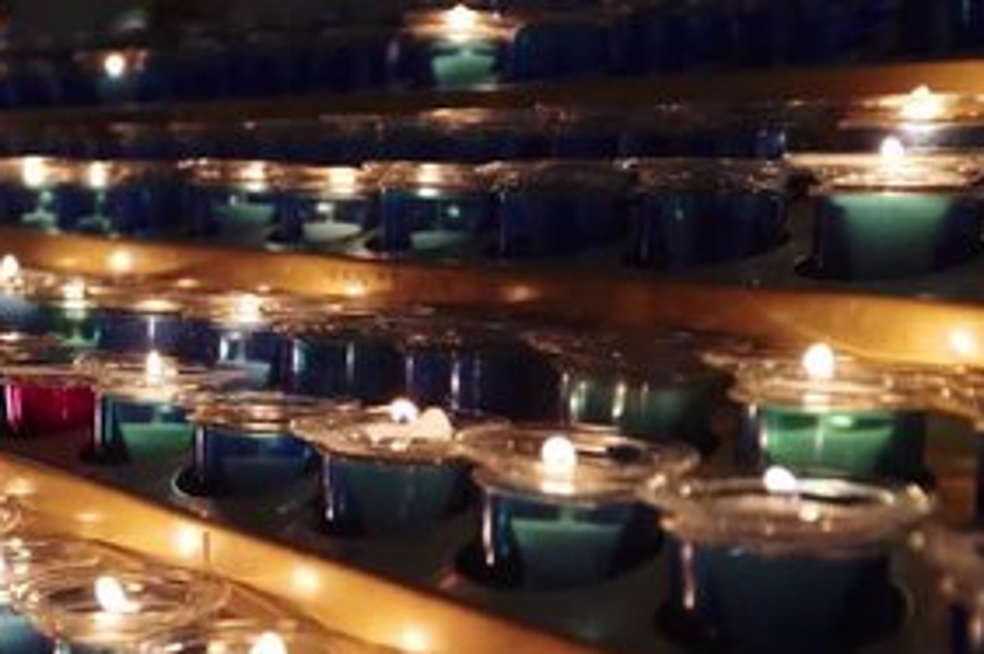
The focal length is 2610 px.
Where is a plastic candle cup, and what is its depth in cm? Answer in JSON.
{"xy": [782, 561], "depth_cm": 58.5}
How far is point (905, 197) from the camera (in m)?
0.70
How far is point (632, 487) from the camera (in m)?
0.64
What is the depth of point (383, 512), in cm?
72.0
